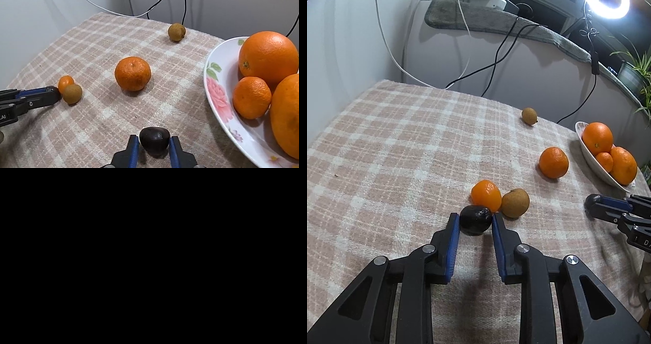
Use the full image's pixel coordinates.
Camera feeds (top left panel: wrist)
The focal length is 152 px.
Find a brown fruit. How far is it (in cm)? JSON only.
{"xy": [176, 31], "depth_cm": 20.7}
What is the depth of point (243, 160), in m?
0.109
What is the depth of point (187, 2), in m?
0.340
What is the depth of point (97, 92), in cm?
18.1
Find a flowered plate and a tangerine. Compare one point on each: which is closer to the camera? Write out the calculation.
Flowered plate: pixel (218, 96), depth ≈ 11.9 cm
Tangerine: pixel (132, 72), depth ≈ 15.0 cm
Depths: 11.9 < 15.0
Closer to the camera: flowered plate
